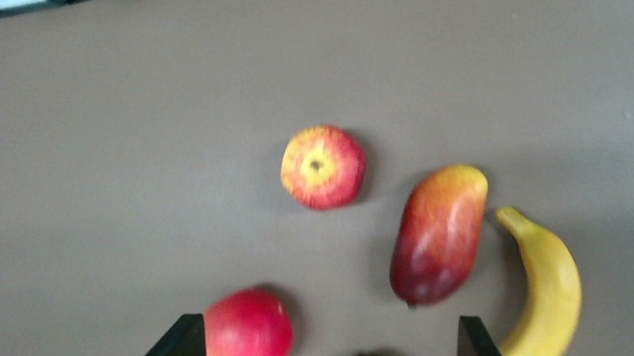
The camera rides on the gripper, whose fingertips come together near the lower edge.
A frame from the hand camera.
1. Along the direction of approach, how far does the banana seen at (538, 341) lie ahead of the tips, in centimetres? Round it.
17
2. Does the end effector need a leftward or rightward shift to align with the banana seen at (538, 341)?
right
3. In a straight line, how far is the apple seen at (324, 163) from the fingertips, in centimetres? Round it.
18
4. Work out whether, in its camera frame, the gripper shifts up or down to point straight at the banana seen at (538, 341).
down
